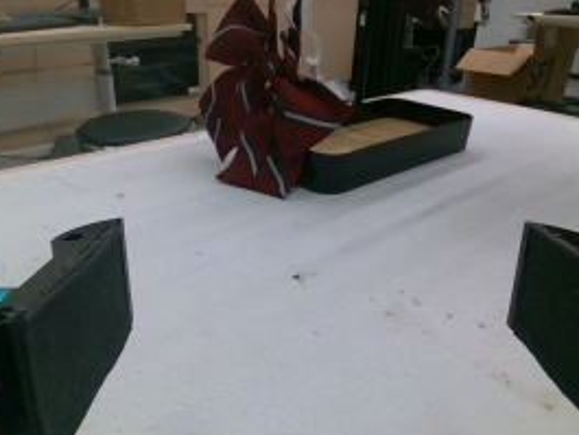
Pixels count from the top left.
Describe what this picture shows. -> A gripper's two dark jaws frame a white tabletop with a striped dark red cloth hanging beside a black-rimmed tray, with a stool, desks and a cardboard box in the room behind.
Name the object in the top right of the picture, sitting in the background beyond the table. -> It is an open cardboard box.
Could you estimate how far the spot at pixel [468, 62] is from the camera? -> 2.20 metres
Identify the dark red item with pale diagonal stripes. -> It is a piece of striped fabric that looks like a necktie.
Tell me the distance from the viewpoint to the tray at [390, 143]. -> 0.36 metres
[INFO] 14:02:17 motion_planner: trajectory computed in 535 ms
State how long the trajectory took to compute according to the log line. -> 535 ms
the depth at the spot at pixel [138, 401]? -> 0.17 metres
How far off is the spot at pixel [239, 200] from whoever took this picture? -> 0.33 metres
